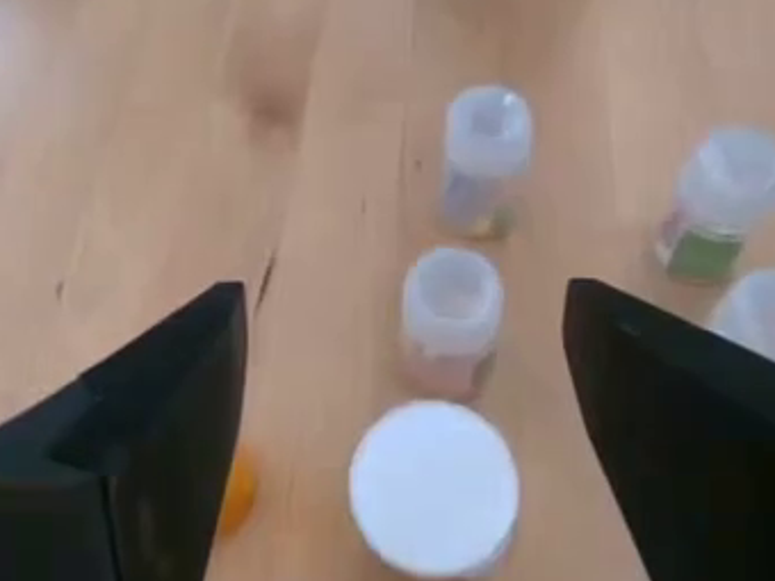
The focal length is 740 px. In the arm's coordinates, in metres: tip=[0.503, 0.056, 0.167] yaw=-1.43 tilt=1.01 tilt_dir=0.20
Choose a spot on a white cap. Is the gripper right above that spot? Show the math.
White cap: at (431, 470)
Spot straight below the gripper: (418, 498)
Error right in the picture ≈ 0.004 m
Error up in the picture ≈ 0.007 m
Picture right, in the arm's axes = (cos(yaw), sin(yaw)) = (cos(-1.43), sin(-1.43)) = (0.140, -0.990)
Picture up, in the arm's axes = (-sin(yaw), cos(yaw)) = (0.990, 0.140)
Move = error right * picture right + error up * picture up = 0.004 * (0.140, -0.990) + 0.007 * (0.990, 0.140) = (0.007, -0.003) m
Goal = tip + move = (0.503, 0.056) + (0.007, -0.003) = (0.510, 0.053) m
Distance to move = sqrt(0.007^2 + (-0.003)^2) = 0.008 m
Lined up (within 0.02 m)? 0.008 < 0.02, so yes
